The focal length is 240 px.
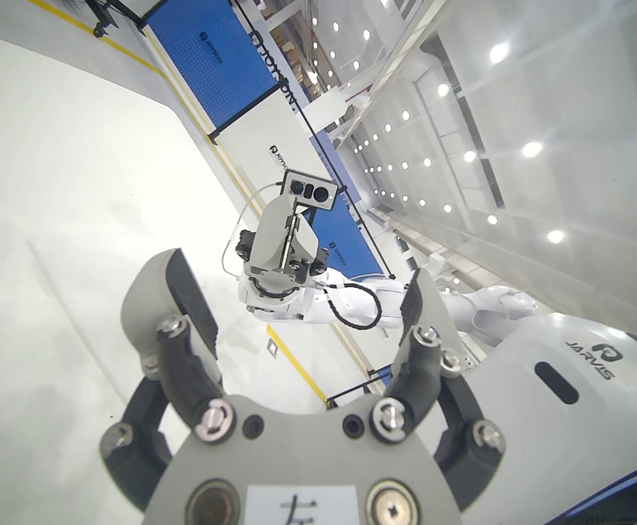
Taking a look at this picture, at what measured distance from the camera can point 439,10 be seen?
330.4cm

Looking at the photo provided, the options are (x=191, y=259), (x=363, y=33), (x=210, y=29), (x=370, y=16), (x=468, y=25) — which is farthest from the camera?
(x=363, y=33)

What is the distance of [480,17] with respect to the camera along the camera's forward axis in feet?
9.705

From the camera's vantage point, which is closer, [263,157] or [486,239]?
[263,157]

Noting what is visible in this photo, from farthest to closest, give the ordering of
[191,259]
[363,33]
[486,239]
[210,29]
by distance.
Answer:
[486,239] > [363,33] > [210,29] > [191,259]

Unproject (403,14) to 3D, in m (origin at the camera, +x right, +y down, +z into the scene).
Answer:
(1.566, -4.134, 3.625)

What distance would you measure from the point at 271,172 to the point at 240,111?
789 mm

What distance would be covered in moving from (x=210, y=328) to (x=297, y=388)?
2.081 metres

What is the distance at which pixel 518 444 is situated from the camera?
11.48 inches

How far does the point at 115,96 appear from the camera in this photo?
414mm

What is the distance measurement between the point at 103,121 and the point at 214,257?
0.951ft

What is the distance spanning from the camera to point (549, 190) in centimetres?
352.5

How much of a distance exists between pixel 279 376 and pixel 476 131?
5.061 m

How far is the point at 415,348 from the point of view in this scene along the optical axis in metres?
0.081

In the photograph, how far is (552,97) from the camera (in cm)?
283.0

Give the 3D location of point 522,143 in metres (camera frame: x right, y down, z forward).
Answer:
(3.353, -1.870, 3.501)

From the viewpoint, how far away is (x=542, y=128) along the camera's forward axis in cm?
315.2

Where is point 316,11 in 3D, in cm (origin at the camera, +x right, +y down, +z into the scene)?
(15.7, -552.6, 486.9)

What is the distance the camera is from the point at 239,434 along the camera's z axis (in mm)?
58

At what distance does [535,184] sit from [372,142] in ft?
12.980

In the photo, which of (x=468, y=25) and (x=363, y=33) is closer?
(x=468, y=25)

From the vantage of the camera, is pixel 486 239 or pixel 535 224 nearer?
pixel 535 224

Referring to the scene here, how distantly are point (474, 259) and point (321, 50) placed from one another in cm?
611.7
